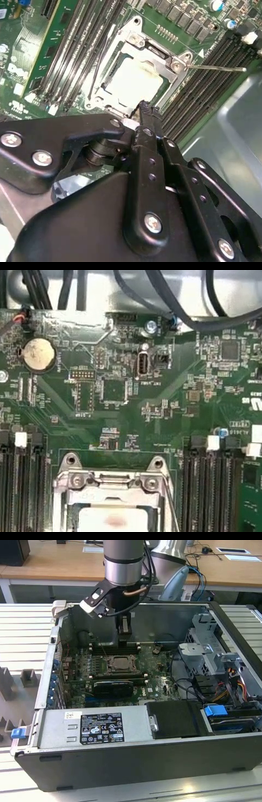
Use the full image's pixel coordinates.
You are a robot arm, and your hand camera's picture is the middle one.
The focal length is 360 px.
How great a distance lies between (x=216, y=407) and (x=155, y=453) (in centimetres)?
5.0

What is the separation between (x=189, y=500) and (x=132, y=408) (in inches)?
2.70

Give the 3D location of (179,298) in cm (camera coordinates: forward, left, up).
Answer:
(25.7, -3.2, 7.0)

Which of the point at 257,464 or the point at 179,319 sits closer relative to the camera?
the point at 257,464

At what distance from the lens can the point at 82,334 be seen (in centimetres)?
23.4

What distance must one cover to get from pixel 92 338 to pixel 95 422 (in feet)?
0.178

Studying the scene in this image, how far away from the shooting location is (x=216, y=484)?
0.752 feet

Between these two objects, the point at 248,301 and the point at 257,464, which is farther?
the point at 248,301

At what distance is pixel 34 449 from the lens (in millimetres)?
209

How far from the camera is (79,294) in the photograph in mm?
252

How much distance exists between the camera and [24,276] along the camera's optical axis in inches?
9.56

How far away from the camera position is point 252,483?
215 millimetres

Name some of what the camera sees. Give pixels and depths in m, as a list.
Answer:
- green board [104,383]: 0.232 m
- cpu cover [109,480]: 0.220 m

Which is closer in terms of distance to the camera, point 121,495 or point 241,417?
point 121,495

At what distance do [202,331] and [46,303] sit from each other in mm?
105

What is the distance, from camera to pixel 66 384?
230 millimetres

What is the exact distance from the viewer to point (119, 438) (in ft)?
0.753

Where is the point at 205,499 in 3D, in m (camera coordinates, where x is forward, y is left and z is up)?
(0.228, -0.047, -0.062)
